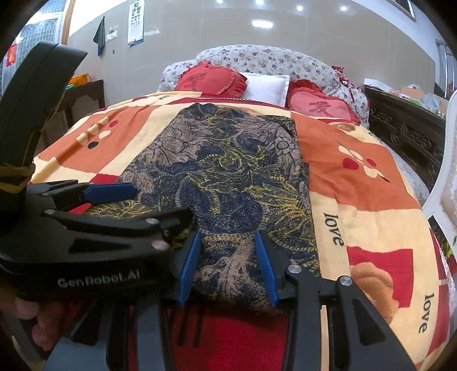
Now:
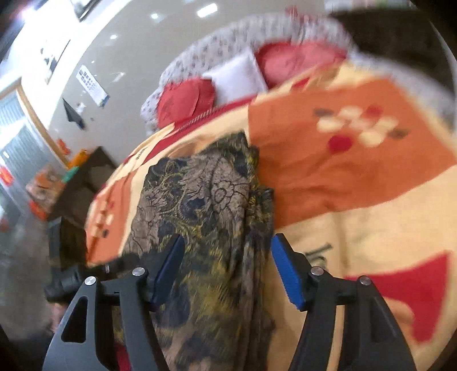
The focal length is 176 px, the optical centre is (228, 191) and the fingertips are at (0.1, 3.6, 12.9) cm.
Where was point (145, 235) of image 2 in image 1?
[175, 150]
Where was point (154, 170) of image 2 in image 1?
[200, 107]
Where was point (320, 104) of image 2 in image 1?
[339, 139]
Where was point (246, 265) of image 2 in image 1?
[304, 193]
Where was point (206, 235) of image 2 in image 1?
[263, 166]
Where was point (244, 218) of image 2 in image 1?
[300, 166]
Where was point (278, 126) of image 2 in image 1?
[312, 135]
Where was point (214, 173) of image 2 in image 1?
[278, 131]
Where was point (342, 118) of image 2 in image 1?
[352, 154]
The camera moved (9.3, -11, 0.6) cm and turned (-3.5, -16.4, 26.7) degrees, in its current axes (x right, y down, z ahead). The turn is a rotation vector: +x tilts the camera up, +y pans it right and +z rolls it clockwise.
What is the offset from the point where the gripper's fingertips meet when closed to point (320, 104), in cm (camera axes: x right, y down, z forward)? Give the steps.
Match in image 1: (339, 139)
Lens distortion: too large to triangulate
Estimated depth ≈ 23.2 cm
Right of the camera ≈ 15.0 cm
Down from the camera ≈ -14.3 cm
From the fingertips = (right, down, depth) − fingertips = (15.0, -14.3, 23.2) − (0.1, 3.6, 12.9) = (14.9, -17.9, 10.3) cm
If I closed now, would that point be between the fingertips? no
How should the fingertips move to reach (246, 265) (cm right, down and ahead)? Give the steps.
Match in image 1: (304, 193)
Lens distortion: small
With the camera's turn undone = (304, 193) rotated by (3.5, 16.4, -26.7) degrees = (361, 128)
Disparity in y = 128 − 265 = -137 px
Pixels from centre = 128 − 191 = -63 px
Depth = (focal length × move down − pixels from centre × move ahead) ÷ disparity = (176 × (-11) − (-63) × 0.6) ÷ (-137) = (-1936 − (-37.8)) ÷ (-137) = -1898.2 ÷ (-137) = 13.9 cm
Right of the camera ≈ 1.5 cm
Down from the camera ≈ 6.3 cm
From the fingertips = (right, down, depth) − fingertips = (1.5, 6.3, 13.9) − (0.1, 3.6, 12.9) = (1.4, 2.7, 1.0) cm
If I closed now, would that point be between the fingertips? no
